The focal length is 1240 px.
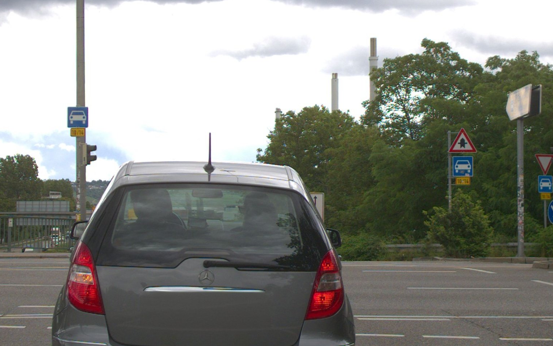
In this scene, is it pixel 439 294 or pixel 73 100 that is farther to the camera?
pixel 73 100

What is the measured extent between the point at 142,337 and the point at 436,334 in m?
5.90

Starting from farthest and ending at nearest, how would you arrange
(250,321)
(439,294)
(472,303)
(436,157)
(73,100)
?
(436,157), (73,100), (439,294), (472,303), (250,321)

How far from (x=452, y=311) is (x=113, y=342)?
26.5ft

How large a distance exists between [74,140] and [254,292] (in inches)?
1149

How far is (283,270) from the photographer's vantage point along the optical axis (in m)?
6.69

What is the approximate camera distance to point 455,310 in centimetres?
1410

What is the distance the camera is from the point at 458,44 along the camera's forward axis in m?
67.3

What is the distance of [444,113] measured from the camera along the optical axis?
175 feet

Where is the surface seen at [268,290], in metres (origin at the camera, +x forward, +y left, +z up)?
(6.58, 0.04, -0.62)

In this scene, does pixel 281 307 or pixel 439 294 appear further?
pixel 439 294

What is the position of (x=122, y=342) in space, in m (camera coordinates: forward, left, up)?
(6.52, 0.81, -0.88)

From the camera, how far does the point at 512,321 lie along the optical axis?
1320 cm

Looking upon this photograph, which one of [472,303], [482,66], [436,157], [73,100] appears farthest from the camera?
[482,66]

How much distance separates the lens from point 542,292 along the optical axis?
54.6 ft

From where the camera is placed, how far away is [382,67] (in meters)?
68.5

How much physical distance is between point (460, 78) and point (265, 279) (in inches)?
2316

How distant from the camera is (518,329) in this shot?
12.4 m

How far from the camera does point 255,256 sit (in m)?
6.64

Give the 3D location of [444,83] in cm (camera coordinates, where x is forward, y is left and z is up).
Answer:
(6395, -866, 459)

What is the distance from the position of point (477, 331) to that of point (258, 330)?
6.11m

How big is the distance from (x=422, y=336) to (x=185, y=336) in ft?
18.5

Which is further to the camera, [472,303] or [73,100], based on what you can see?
[73,100]
